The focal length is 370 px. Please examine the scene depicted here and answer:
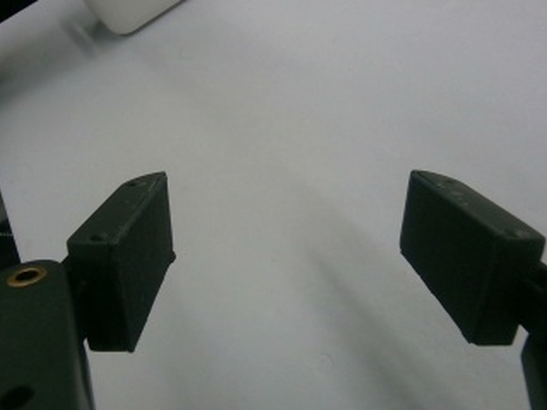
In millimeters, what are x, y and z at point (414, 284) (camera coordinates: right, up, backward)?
(57, -32, -153)

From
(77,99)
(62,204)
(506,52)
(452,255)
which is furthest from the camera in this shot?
(77,99)

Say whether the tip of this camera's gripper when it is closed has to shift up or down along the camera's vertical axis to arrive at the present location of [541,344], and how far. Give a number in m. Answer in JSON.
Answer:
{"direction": "down", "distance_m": 0.019}

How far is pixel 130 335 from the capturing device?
0.075 meters

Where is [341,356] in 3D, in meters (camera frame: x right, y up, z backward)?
(0.026, -0.059, -0.145)

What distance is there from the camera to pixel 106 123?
0.275 m

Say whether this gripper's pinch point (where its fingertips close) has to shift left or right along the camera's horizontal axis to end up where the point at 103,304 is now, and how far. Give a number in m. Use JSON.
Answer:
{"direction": "left", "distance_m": 0.038}

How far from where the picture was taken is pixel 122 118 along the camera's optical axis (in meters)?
0.273

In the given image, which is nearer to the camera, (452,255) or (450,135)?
(452,255)

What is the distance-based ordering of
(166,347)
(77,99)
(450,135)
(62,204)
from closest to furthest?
(166,347), (450,135), (62,204), (77,99)

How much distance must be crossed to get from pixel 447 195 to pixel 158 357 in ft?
0.452

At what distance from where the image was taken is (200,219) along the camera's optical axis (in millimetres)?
201

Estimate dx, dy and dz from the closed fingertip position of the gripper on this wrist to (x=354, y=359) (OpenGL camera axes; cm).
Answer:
(2.6, -5.3, -3.0)

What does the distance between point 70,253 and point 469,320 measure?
0.083 metres

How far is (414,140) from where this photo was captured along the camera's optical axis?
7.59 inches

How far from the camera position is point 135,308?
0.254 feet

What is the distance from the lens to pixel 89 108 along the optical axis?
0.965ft

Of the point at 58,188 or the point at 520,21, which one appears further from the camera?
the point at 58,188

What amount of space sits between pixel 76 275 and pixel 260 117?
180 mm

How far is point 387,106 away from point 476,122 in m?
0.046

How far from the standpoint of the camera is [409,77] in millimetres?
219

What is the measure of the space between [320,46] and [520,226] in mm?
216

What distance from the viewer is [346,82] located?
0.230 meters

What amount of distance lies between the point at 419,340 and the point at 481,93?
0.136 m

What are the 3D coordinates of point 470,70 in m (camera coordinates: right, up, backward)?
(0.110, 0.075, -0.209)

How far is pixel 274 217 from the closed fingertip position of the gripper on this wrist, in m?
0.076

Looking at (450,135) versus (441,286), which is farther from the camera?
(450,135)
